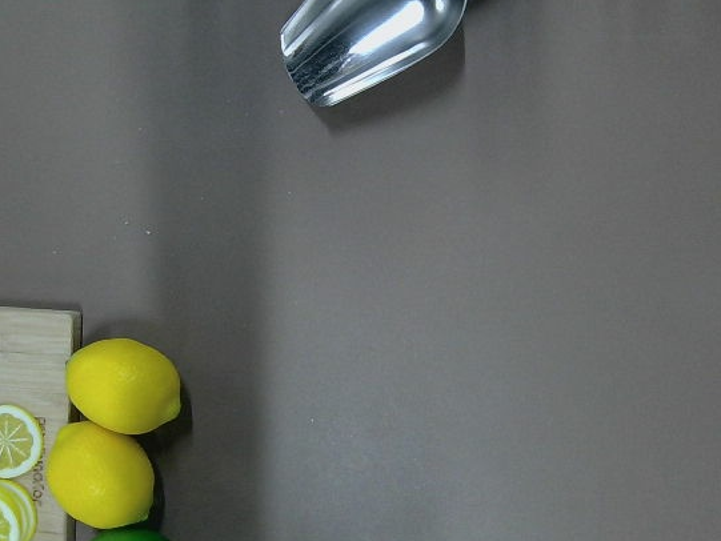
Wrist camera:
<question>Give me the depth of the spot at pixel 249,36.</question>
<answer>about 48.9 centimetres</answer>
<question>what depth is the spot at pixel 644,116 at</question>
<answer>about 47.1 centimetres</answer>
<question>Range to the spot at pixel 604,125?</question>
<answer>about 47.3 centimetres</answer>
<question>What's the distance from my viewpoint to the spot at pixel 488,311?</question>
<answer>about 48.1 centimetres</answer>
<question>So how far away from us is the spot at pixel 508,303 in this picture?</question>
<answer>about 48.0 centimetres</answer>
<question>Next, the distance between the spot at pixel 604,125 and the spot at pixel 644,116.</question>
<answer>about 3.0 centimetres</answer>
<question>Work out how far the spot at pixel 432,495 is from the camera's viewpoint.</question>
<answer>about 48.7 centimetres</answer>
